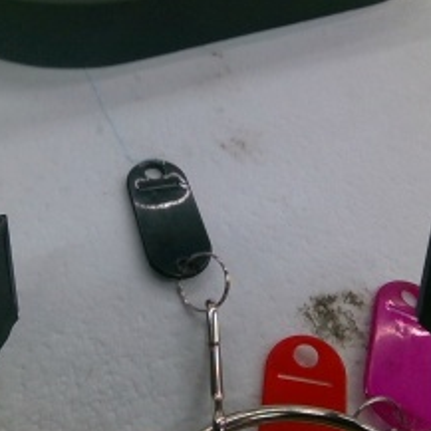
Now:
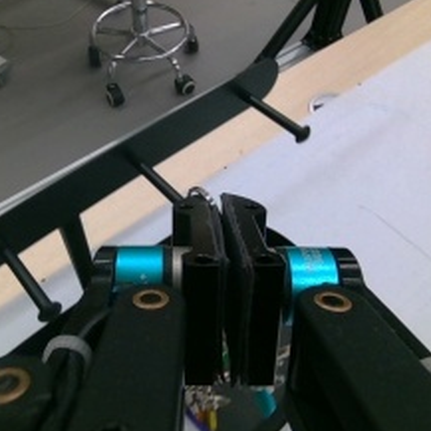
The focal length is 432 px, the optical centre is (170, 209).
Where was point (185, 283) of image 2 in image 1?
on the gripper
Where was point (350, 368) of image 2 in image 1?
on the gripper
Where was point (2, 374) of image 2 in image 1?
on the gripper
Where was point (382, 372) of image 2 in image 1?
on the gripper
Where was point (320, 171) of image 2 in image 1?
out of view
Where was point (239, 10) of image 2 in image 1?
out of view
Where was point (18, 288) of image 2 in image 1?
out of view
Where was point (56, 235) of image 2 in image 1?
out of view
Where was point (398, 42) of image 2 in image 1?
out of view
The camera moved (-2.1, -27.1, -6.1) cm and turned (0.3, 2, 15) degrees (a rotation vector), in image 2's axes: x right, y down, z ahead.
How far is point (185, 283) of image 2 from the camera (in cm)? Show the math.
Same point in image 1: it moves with the camera, so can't triangulate
Estimated depth ≈ 8.2 cm
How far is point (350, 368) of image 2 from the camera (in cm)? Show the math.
Same point in image 1: it moves with the camera, so can't triangulate
Estimated depth ≈ 5.6 cm
